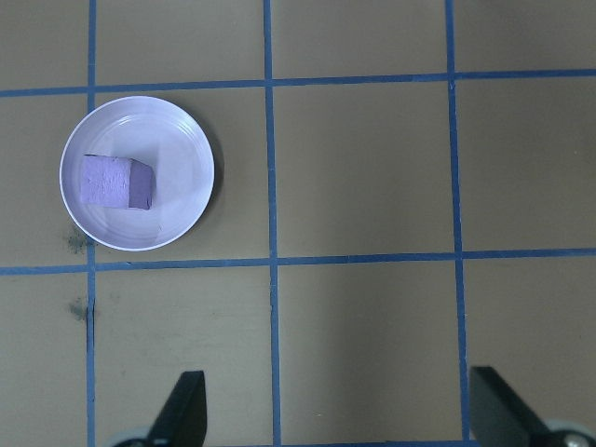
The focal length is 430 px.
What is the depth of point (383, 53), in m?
0.577
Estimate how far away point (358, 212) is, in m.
0.564
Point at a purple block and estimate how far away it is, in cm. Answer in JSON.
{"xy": [115, 181], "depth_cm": 50.6}
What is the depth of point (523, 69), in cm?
57.2
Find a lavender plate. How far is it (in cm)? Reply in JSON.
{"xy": [181, 158], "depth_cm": 57.0}
